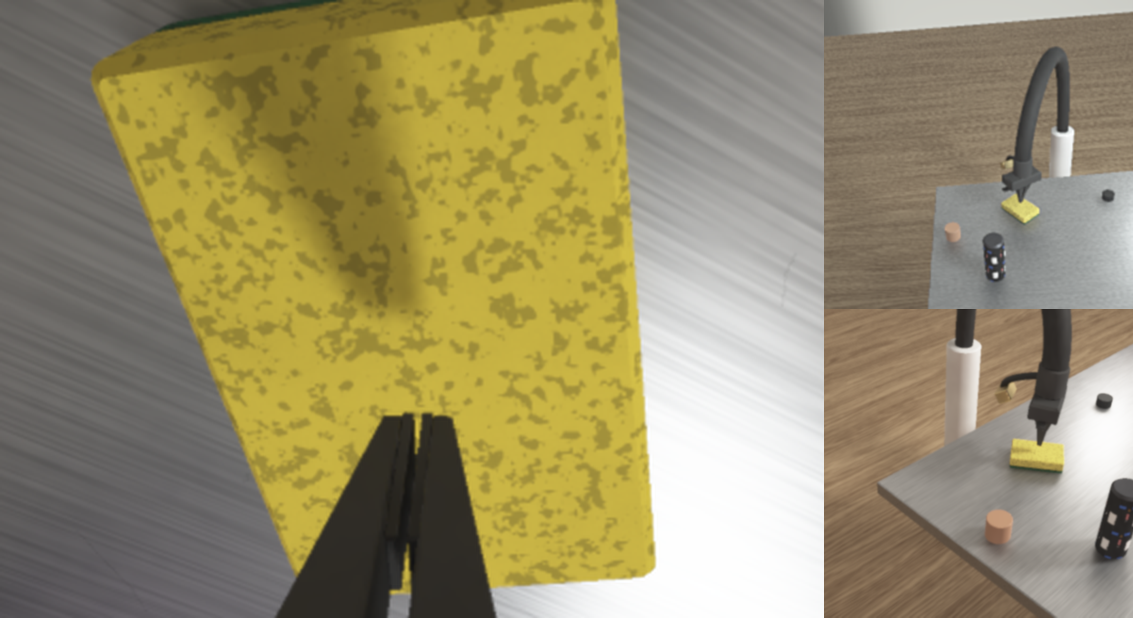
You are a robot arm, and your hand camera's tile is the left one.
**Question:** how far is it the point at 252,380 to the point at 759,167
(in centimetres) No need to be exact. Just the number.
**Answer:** 9

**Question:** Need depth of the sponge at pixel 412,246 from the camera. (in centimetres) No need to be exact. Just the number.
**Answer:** 11

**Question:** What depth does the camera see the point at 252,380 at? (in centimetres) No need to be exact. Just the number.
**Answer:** 12

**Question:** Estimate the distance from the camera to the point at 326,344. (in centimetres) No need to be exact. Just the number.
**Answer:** 12

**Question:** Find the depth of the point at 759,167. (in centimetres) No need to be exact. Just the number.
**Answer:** 12

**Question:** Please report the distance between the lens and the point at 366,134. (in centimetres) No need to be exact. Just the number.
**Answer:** 10

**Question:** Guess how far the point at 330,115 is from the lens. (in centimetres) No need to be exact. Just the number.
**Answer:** 10

